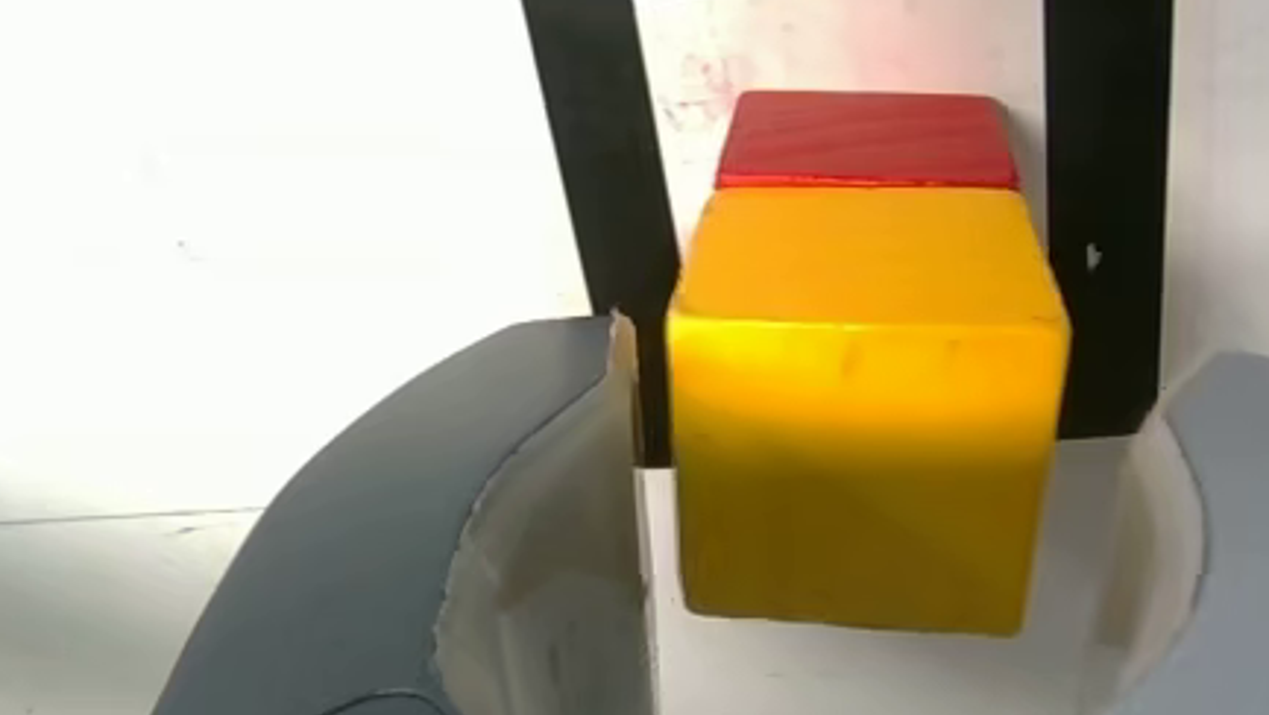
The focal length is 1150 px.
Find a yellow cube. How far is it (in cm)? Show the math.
Pixel: (866, 338)
Edges: (671, 395), (1057, 415)
Size in the image = sqrt((1057 - 671)^2 + (415 - 395)^2) = 387 px
Real size ≈ 3.9 cm
Depth = focal length * real size / size in the image = 1150 * 3.9 / 387 = 11.6 cm
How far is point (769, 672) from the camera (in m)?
0.25
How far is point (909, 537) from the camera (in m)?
0.12
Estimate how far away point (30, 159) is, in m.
0.21
